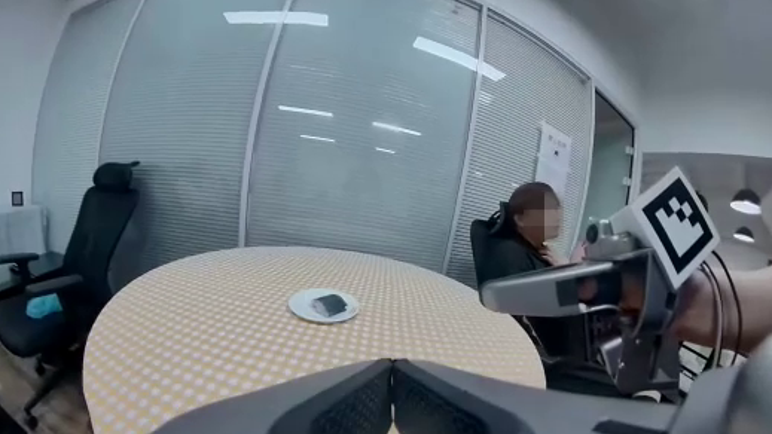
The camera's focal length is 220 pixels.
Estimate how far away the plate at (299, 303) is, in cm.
46.2
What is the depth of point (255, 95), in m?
0.860
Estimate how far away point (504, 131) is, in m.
1.124
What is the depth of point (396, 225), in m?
1.139
